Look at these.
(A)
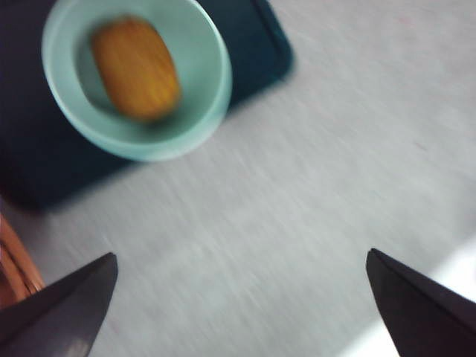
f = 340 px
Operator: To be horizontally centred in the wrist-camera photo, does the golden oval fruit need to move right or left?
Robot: Right.
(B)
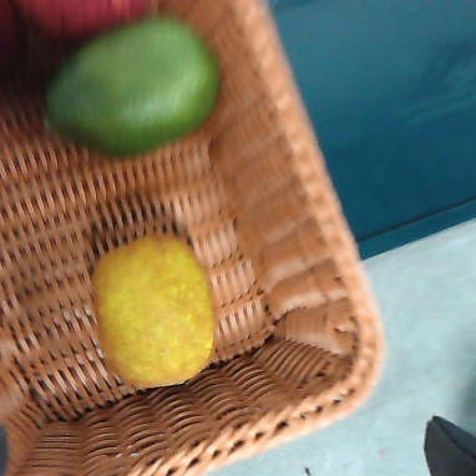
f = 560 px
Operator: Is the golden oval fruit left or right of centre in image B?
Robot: Left.
